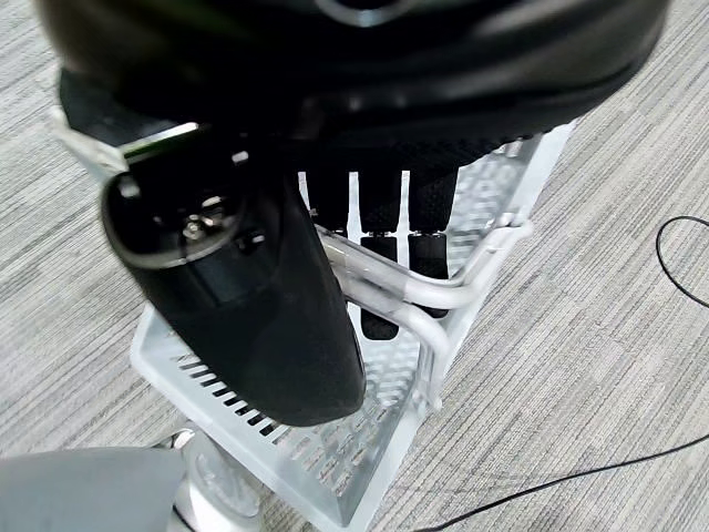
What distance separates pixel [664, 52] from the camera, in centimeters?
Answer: Somewhere near 93.0 cm.
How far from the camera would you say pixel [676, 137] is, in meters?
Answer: Maybe 0.850 m.
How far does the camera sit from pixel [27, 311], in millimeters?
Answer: It's about 606 mm away.
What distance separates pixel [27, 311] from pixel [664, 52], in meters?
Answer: It's about 1.667 m.
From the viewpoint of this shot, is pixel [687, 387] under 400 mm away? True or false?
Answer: false
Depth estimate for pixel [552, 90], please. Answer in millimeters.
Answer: Estimated at 54 mm.
